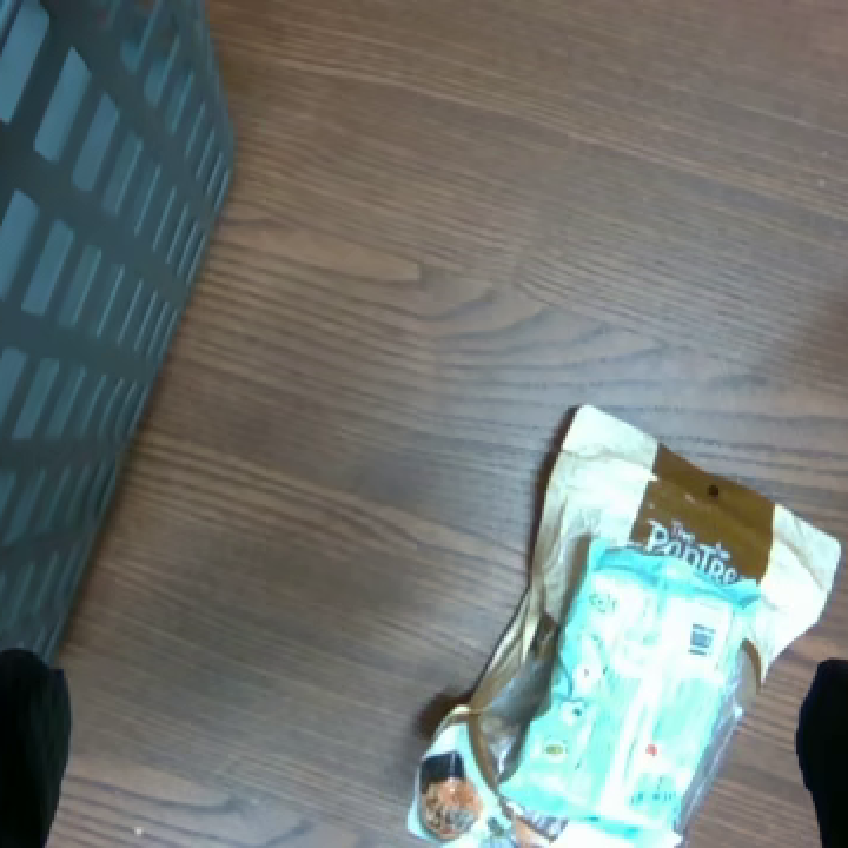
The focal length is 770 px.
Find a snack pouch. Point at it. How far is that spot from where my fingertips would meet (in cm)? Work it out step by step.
Where the fingertips would meet: pixel (411, 696), depth ≈ 9.5 cm
Snack pouch: pixel (681, 568), depth ≈ 34.8 cm
Ahead = object depth - fingertip depth = 34.8 - 9.5 = 25.3 cm
Right of the fingertips ≈ 12.0 cm
Down from the fingertips ≈ 3.1 cm
Distance = sqrt(ahead^2 + right^2 + down^2) = sqrt(25.3^2 + 12.0^2 + 3.1^2) = 28.2 cm
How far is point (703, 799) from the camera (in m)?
0.385
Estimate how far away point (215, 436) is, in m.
0.391
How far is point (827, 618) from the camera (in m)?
0.389
